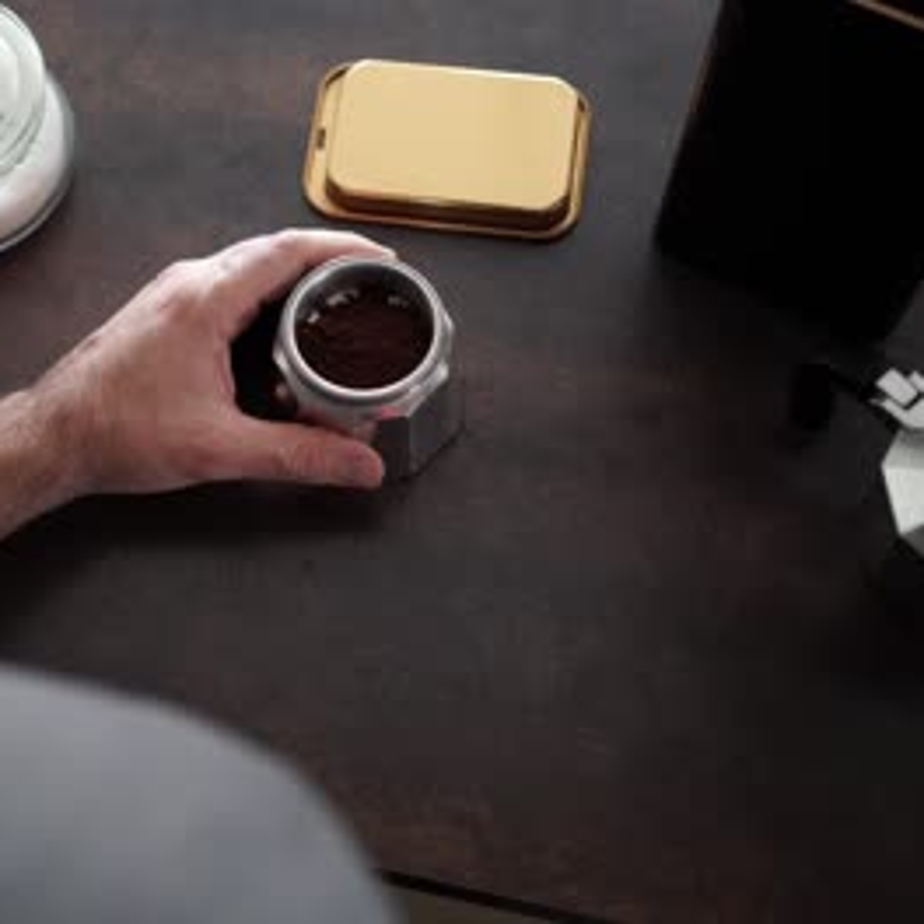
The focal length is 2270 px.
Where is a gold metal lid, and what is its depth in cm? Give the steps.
Pixel: (449, 148)
Edges: (313, 138), (582, 162)
Size in pixels = √((582 − 313)² + (162 − 138)²) = 270 px
Real size ≈ 11.0 cm
Depth = focal length × real size / size in pixels = 2270 × 11.0 / 270 = 92.5 cm
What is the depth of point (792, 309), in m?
0.885
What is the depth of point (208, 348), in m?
0.871
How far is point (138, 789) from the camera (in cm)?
53.6
